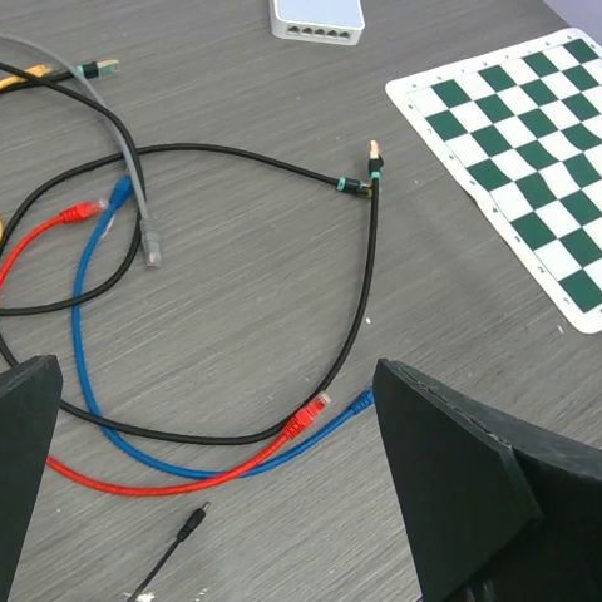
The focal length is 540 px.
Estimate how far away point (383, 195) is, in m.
0.536
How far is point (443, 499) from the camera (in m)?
0.104
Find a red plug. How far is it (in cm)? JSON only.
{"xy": [305, 417], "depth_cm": 40.0}
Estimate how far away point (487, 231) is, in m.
0.535
